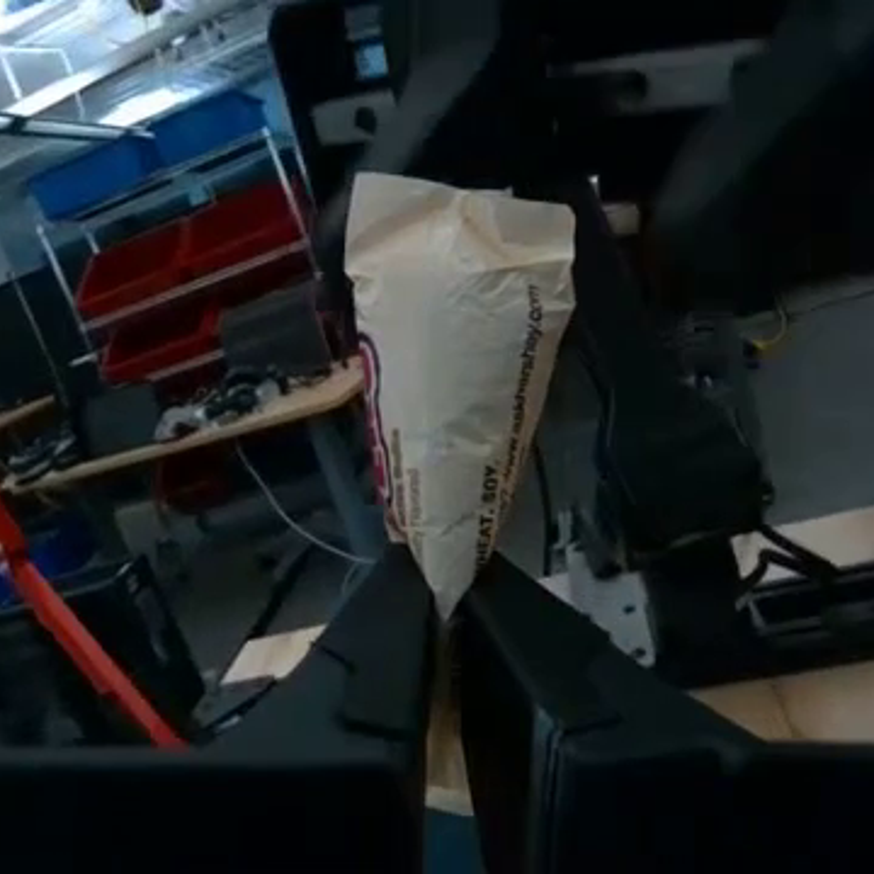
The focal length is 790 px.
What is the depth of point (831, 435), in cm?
267.1
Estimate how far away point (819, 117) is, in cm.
8.6
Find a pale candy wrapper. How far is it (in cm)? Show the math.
Pixel: (455, 253)
Edge pixels: (422, 573), (470, 192)
Apparent size = √((470 − 422)² + (573 − 192)²) = 384 px
Physical size ≈ 4.3 cm
Distance from the camera = focal length × physical size ÷ apparent size = 790 × 4.3 ÷ 384 = 8.8 cm
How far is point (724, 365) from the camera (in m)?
2.894
